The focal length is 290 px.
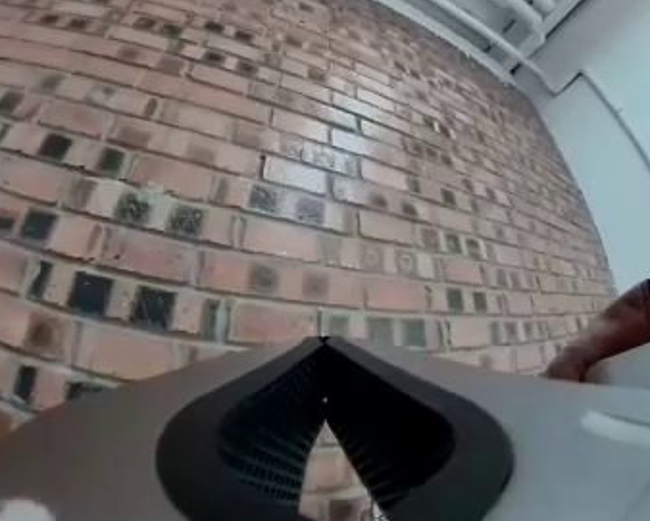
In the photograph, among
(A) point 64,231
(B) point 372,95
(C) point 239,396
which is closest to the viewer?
(C) point 239,396

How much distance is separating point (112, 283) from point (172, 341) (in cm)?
10.1

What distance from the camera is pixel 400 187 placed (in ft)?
1.872

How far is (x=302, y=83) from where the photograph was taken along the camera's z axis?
21.64 inches

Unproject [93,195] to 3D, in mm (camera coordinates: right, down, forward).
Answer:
(-312, -76, 320)

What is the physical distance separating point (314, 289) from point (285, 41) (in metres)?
0.601

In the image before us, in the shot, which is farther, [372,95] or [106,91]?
[372,95]

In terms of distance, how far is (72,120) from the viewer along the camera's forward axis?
323mm

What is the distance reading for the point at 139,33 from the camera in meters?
0.410

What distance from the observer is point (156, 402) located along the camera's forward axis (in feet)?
0.230

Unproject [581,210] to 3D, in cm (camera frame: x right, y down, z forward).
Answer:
(119.0, -17.9, 108.2)

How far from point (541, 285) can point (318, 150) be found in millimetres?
690

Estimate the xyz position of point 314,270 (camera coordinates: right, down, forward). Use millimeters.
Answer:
(-16, 15, 433)

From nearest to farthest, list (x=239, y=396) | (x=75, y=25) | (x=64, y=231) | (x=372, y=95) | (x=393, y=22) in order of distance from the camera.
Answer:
(x=239, y=396) → (x=64, y=231) → (x=75, y=25) → (x=372, y=95) → (x=393, y=22)

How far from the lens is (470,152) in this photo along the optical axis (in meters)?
0.753

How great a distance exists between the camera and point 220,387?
80mm

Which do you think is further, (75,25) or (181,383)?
(75,25)

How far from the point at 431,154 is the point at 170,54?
24.82 inches

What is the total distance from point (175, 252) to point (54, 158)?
233 millimetres

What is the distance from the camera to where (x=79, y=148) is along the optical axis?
322 mm

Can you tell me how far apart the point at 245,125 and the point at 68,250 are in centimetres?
33.5

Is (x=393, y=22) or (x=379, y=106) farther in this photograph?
(x=393, y=22)

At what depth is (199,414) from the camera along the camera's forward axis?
6.8 cm
